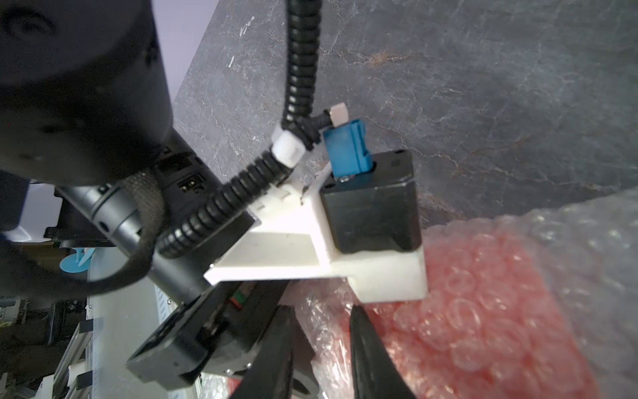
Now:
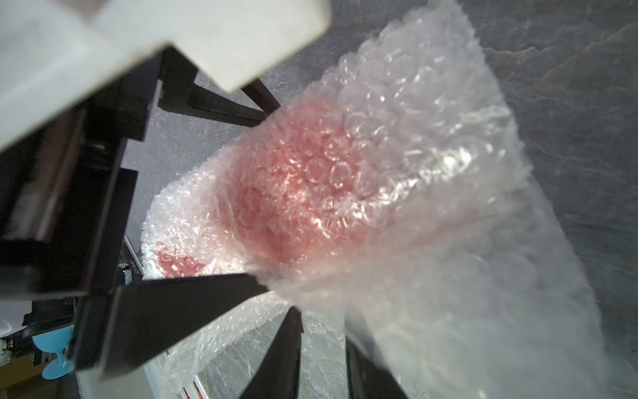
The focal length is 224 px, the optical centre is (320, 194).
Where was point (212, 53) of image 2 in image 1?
moved
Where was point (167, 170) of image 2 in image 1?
[243, 128]
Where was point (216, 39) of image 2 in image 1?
moved
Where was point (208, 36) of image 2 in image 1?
moved
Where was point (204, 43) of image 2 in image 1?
moved
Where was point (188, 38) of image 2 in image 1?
moved
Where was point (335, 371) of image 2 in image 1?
out of view
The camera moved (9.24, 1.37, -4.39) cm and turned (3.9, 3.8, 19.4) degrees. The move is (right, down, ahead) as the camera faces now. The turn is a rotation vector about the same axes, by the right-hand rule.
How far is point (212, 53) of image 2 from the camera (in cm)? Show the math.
Same point in image 1: it moved, so can't triangulate
Estimated depth: about 4.5 cm
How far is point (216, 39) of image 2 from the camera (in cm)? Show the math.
Same point in image 1: it moved, so can't triangulate
Estimated depth: about 4.4 cm
